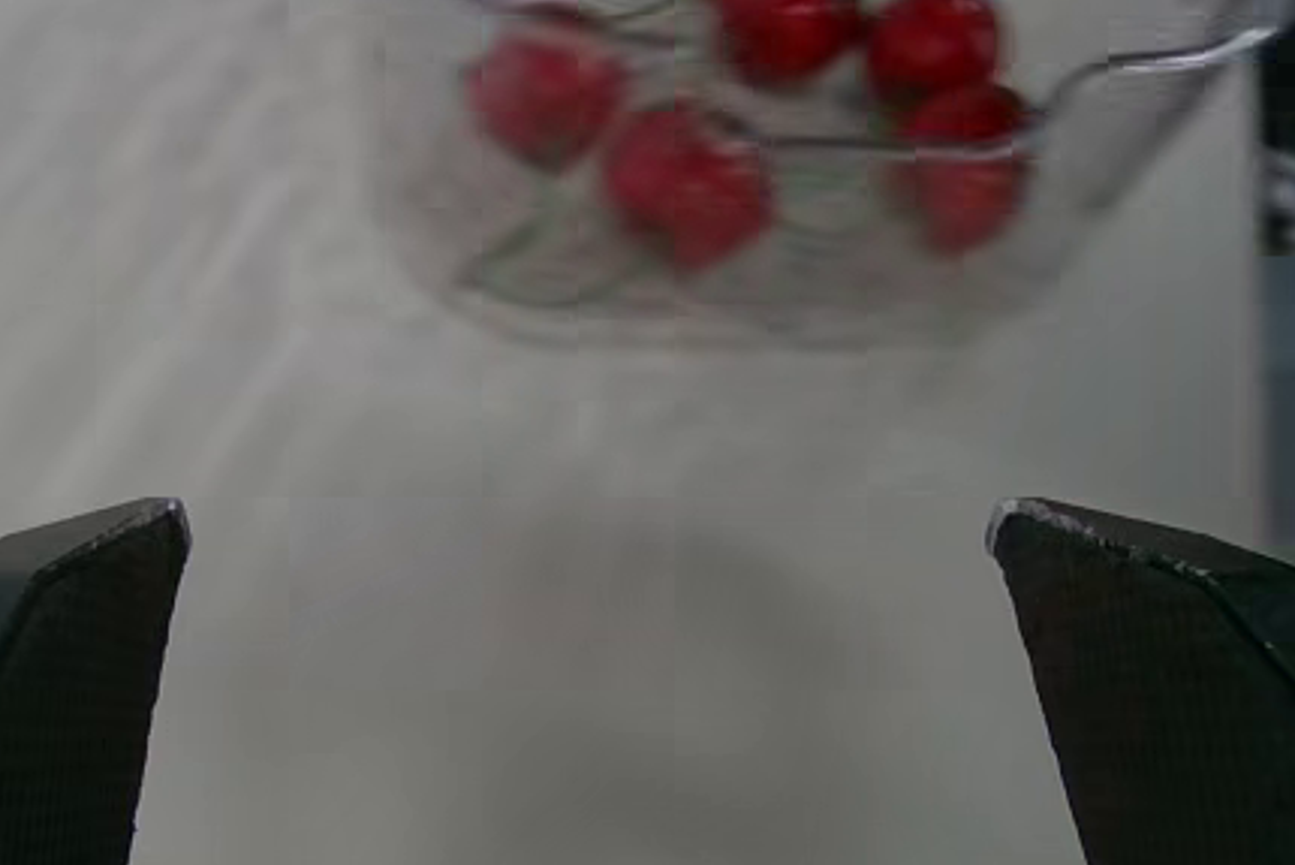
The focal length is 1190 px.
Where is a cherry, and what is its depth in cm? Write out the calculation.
Position in the image: (685, 179)
Opposite edges: (621, 125), (752, 240)
Size in the image = √((752 - 621)² + (240 - 125)²) = 174 px
Physical size ≈ 3.6 cm
Depth = focal length · physical size / size in the image = 1190 · 3.6 / 174 = 24.6 cm
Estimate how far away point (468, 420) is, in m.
0.209
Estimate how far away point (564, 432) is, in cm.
20.9
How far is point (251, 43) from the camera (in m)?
0.257
